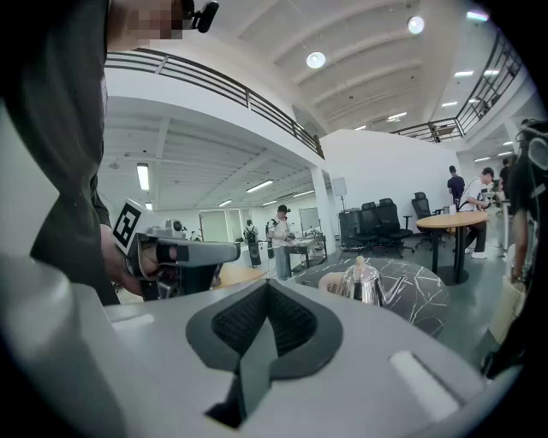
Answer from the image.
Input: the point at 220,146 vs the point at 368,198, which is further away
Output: point at 368,198
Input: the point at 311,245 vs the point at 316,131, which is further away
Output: point at 316,131
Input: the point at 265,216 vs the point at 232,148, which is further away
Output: point at 265,216
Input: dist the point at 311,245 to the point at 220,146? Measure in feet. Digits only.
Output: 8.5
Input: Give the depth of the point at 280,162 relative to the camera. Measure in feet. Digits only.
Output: 10.8
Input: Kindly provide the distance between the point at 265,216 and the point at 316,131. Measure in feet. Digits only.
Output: 16.6
